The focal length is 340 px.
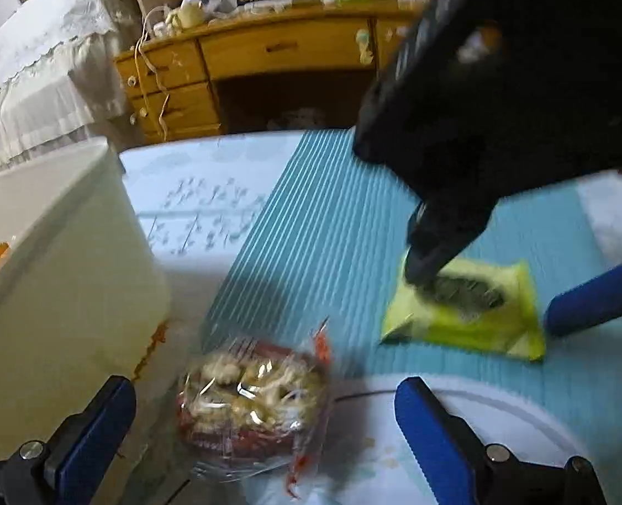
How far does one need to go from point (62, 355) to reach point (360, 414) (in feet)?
0.349

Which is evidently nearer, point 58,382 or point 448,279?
point 58,382

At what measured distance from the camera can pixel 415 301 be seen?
0.120 metres

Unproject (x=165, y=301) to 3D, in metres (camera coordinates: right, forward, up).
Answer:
(-0.069, 0.152, -0.023)

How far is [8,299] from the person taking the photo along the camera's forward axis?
0.225 ft

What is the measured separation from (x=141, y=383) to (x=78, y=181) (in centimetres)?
8.6

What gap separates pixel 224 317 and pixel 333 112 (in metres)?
1.376

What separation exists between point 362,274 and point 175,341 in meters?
0.089

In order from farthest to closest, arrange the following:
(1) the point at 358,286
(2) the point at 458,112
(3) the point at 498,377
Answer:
(1) the point at 358,286 > (3) the point at 498,377 > (2) the point at 458,112

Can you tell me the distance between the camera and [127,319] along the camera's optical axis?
124 millimetres

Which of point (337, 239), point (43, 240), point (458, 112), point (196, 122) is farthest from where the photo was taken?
point (196, 122)

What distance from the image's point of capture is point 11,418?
0.211 ft

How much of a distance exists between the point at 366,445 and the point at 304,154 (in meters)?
0.196

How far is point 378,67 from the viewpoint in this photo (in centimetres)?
79.7

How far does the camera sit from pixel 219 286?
0.515 ft

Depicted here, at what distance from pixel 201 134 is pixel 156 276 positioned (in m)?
1.041

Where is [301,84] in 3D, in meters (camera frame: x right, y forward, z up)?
(-0.020, 1.327, 0.719)

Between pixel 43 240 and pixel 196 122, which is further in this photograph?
pixel 196 122

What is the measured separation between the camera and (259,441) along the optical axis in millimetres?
80

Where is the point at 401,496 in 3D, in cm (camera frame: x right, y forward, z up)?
(3.2, 8.5, -7.6)

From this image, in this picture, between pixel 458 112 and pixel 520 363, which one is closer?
pixel 458 112

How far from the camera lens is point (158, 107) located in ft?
3.281

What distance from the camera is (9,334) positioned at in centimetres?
6.8
